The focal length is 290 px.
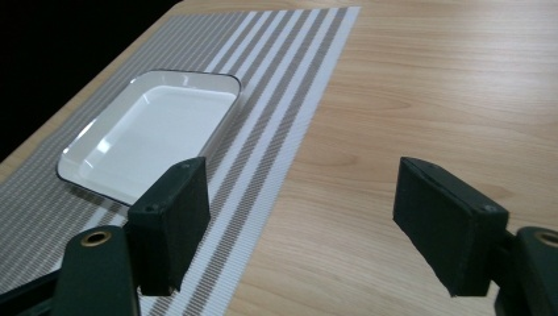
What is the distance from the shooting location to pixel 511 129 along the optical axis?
191 millimetres

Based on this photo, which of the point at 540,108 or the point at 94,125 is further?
the point at 94,125

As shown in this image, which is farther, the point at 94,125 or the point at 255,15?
the point at 255,15

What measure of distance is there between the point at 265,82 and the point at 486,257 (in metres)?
0.251

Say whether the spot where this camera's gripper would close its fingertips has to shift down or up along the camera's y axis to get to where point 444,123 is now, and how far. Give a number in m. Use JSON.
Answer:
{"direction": "up", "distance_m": 0.034}

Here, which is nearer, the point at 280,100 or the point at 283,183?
the point at 283,183

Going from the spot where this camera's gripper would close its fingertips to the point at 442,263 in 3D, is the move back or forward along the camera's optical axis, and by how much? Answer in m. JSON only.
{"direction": "back", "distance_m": 0.035}

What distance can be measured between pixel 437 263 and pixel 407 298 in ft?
0.286

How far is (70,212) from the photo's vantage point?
25.1 cm

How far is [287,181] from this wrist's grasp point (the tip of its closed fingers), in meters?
0.100

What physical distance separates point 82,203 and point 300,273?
0.209m

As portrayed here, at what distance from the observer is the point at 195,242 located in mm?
88

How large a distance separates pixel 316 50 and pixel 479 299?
0.816 feet

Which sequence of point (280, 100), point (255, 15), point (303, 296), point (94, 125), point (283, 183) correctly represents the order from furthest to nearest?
point (255, 15), point (94, 125), point (280, 100), point (283, 183), point (303, 296)

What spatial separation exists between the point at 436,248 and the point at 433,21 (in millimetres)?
276

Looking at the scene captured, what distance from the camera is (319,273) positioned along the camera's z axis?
0.169 metres

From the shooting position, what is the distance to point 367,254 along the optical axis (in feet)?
0.552

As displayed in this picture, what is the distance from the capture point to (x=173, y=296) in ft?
0.598

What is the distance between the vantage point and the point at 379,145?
0.211 m

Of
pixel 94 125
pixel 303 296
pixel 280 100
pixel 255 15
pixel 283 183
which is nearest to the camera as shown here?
pixel 303 296

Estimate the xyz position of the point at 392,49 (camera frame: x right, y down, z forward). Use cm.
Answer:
(10.9, -10.4, 26.9)

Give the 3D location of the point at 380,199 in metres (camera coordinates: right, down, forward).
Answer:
(0.067, 0.027, 0.186)

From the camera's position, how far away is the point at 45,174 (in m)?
0.294

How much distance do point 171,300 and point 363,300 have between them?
0.118 m

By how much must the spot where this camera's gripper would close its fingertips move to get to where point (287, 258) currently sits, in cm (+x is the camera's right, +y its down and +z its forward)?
(-0.3, 5.4, 6.6)

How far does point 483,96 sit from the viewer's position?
0.697 feet

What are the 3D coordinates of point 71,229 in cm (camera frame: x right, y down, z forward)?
(-17.4, 6.0, 23.9)
